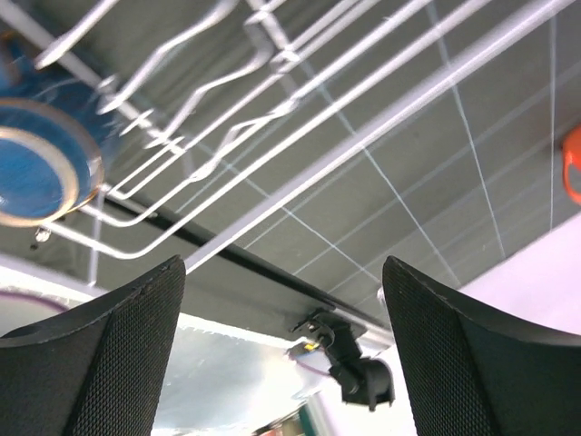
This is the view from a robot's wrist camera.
hand lateral shift for the blue mug at (59, 147): Left 10.6 centimetres
gripper approach distance the blue mug at (59, 147): 5.2 centimetres
hand lateral shift for the white dish rack at (275, 50): Left 0.7 centimetres
remaining TCP advance to the white dish rack at (275, 50): 19.1 centimetres
